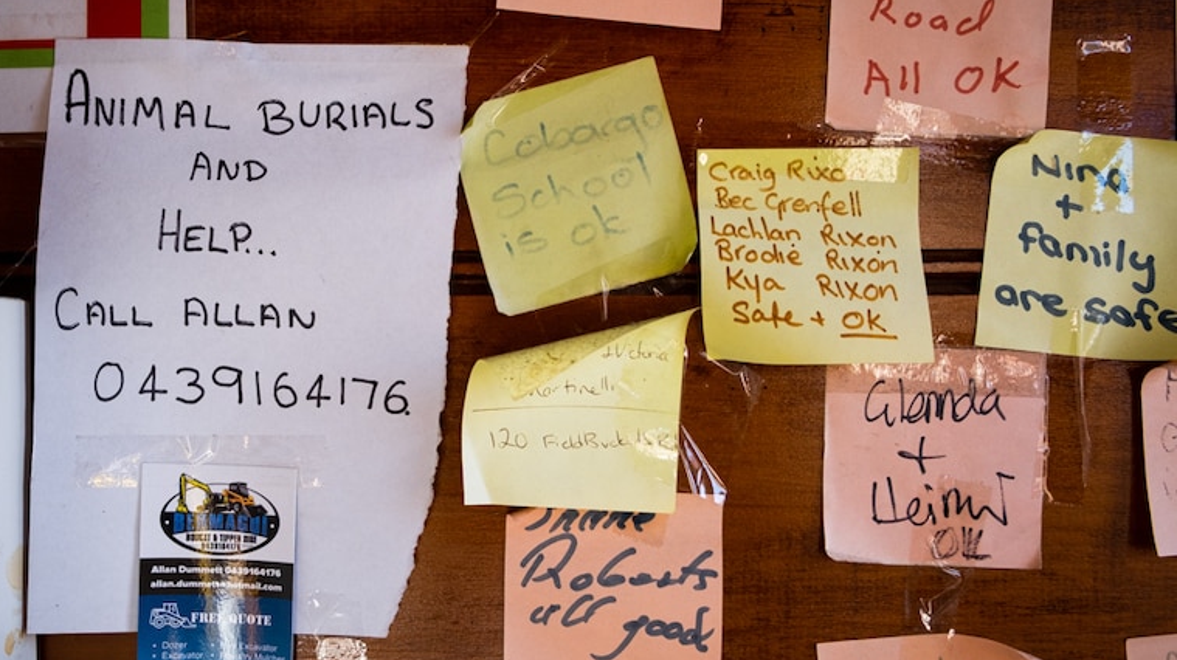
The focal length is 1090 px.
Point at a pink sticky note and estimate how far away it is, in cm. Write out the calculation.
Location: (937, 460)
Edge pixels: (824, 505), (1045, 419)
Size in the image = sqrt((1045 - 824)^2 + (505 - 419)^2) = 237 px
Real size: about 8.3 cm
Distance = focal length * real size / size in the image = 1090 * 8.3 / 237 = 38.2 cm
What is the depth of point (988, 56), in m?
0.37
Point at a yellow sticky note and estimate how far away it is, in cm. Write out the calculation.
Location: (577, 188)
Edge pixels: (500, 309), (655, 64)
Size in the image = sqrt((655 - 500)^2 + (309 - 64)^2) = 290 px
Real size: about 10.0 cm
Distance = focal length * real size / size in the image = 1090 * 10.0 / 290 = 37.6 cm
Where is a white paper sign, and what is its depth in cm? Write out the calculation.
Location: (242, 305)
Edge pixels: (131, 626), (279, 50)
Size in the image = sqrt((279 - 131)^2 + (626 - 50)^2) = 595 px
Real size: about 20.9 cm
Distance = focal length * real size / size in the image = 1090 * 20.9 / 595 = 38.3 cm
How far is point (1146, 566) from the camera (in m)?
0.38
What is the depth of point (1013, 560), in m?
0.38
